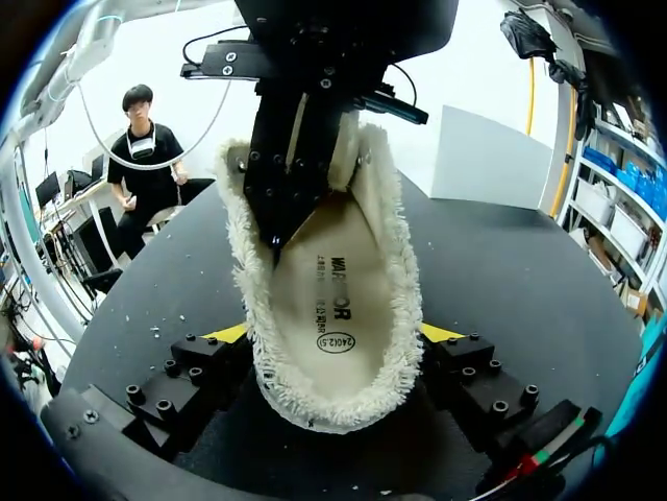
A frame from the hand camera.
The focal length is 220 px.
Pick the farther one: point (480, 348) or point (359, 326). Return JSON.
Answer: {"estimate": "point (359, 326)"}
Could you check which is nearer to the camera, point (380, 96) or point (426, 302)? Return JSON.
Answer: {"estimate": "point (380, 96)"}
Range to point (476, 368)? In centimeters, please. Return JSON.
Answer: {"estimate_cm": 6.0}
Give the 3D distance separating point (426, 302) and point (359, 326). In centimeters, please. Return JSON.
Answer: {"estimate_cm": 6.7}
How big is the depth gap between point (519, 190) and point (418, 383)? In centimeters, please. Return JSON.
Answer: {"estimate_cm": 19.7}
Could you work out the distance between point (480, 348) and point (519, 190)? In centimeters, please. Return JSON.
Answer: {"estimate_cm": 39.3}
